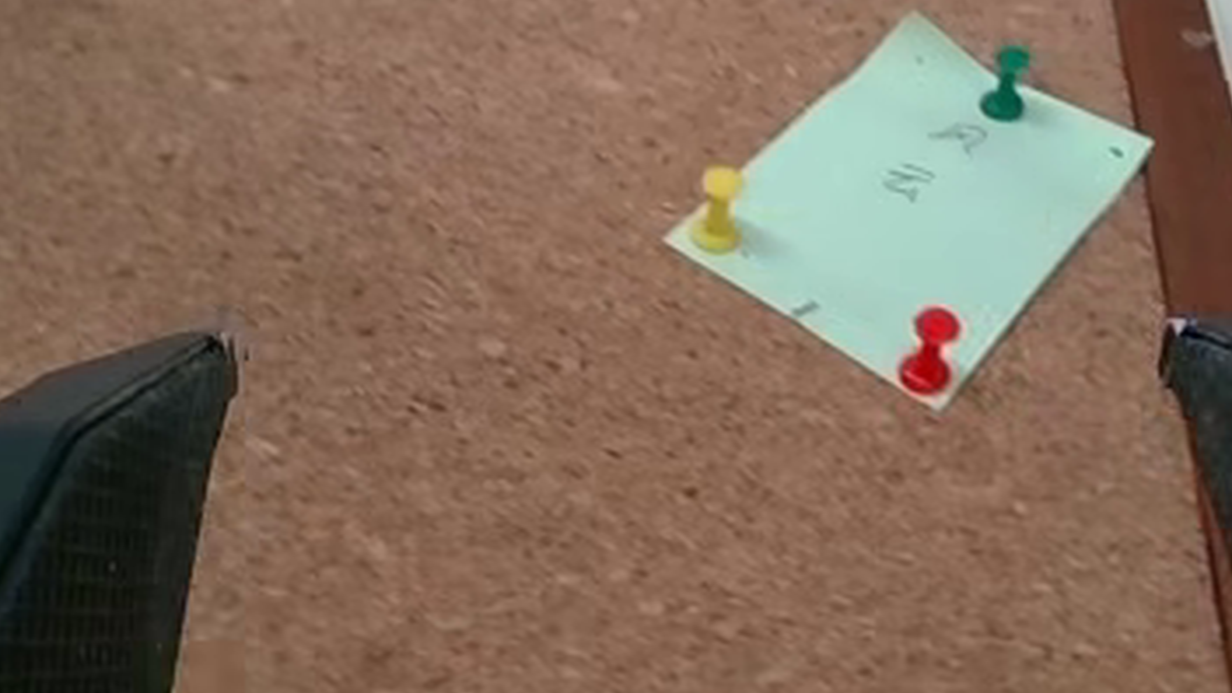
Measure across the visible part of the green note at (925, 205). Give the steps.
Actual size ≈ 5.1 cm
Edge pixels: (809, 110), (1033, 294)
Apparent size = √((1033 − 809)² + (294 − 110)²) = 290 px
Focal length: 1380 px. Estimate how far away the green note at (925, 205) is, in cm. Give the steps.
Distance = focal length × actual size / apparent size = 1380 × 5.1 / 290 = 24.3 cm
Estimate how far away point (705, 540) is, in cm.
18.0
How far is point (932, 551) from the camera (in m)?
0.18
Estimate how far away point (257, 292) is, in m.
0.20
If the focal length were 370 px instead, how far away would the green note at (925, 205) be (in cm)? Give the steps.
Distance = focal length × actual size / apparent size = 370 × 5.1 / 290 = 6.5 cm
